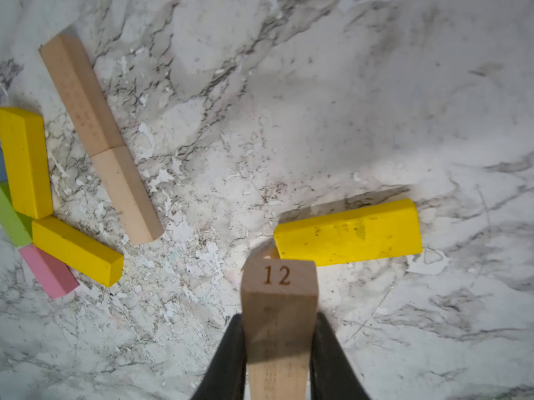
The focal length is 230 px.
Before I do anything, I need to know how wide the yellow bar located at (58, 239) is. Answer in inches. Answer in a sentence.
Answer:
In reality, the yellow bar located at (58, 239) is 1.2 in wide.
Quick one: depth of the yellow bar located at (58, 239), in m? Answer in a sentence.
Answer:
Relative to the camera, the yellow bar located at (58, 239) sits at a depth of 0.221 m.
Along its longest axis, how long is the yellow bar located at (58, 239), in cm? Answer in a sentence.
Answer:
From one end to the other, the yellow bar located at (58, 239) is roughly 9.3 cm.
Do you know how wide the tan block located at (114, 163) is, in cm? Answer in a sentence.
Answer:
The real width of the tan block located at (114, 163) is roughly 2.8 cm.
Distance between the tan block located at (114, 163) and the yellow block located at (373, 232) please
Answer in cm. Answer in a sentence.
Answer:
The distance separating the tan block located at (114, 163) and the yellow block located at (373, 232) is roughly 19.4 cm.
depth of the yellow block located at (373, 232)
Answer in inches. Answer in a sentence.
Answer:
In this image, the depth of the yellow block located at (373, 232) is roughly 5.7 in.
